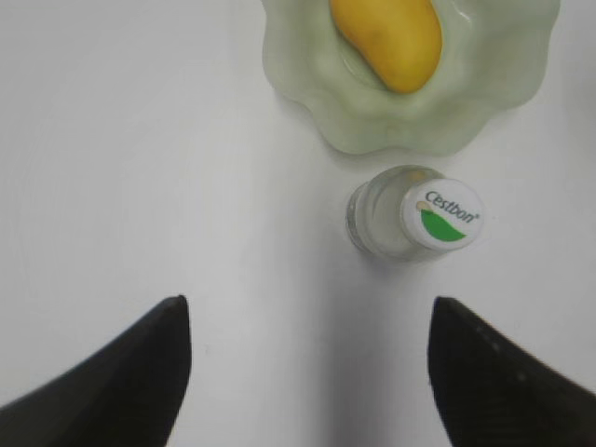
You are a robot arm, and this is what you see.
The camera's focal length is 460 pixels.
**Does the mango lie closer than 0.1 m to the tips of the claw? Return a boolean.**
false

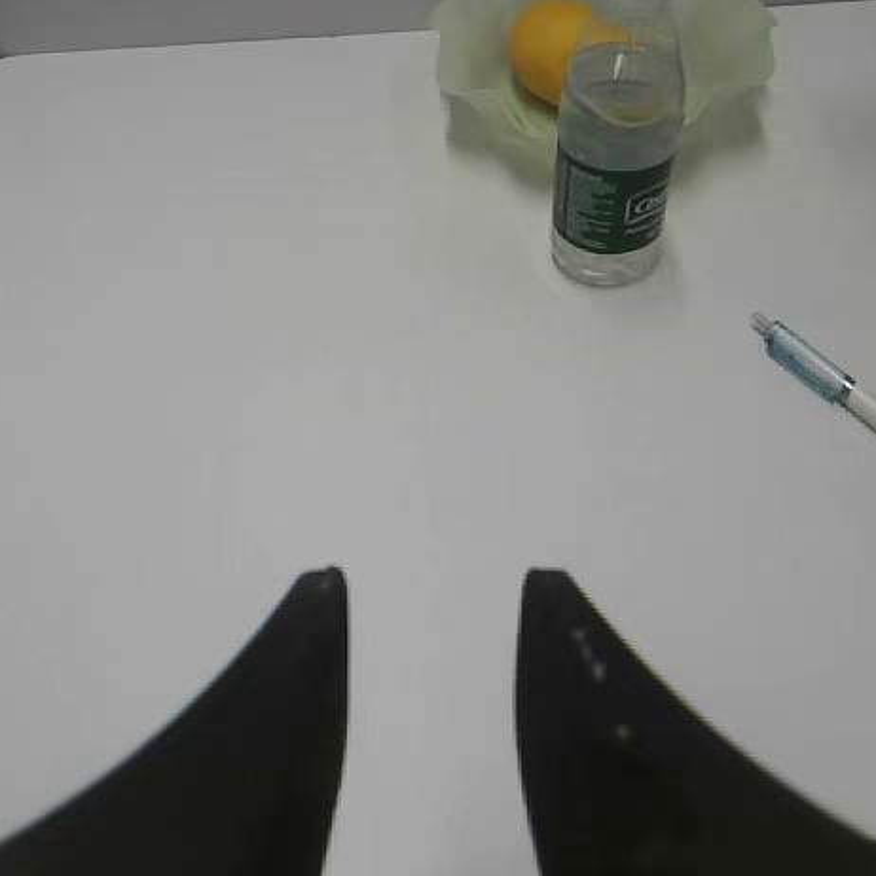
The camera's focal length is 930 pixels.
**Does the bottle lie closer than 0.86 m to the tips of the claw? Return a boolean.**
true

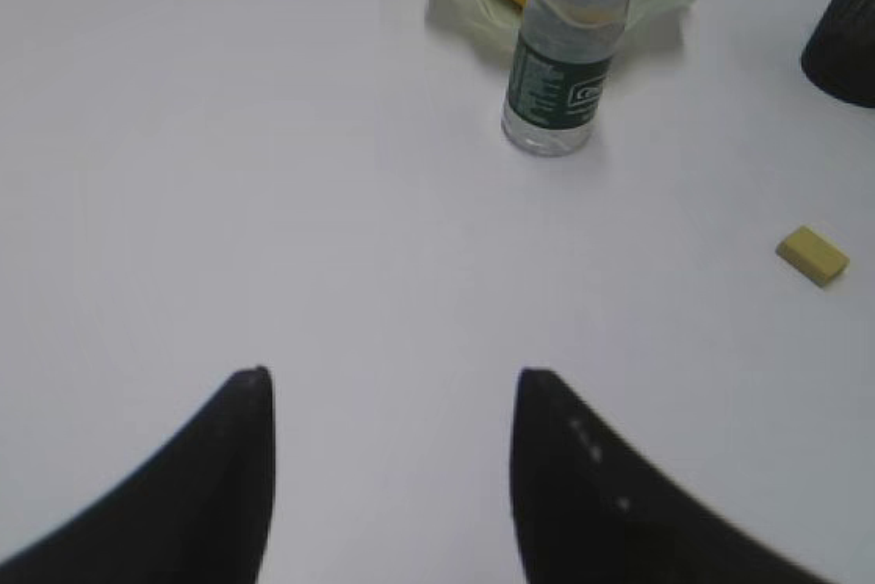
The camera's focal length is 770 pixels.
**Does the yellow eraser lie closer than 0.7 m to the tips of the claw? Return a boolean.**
true

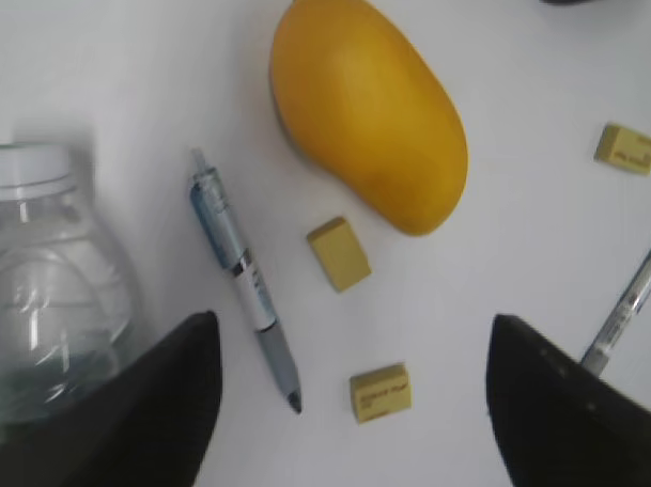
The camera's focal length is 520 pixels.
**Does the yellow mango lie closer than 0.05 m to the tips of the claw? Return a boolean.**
false

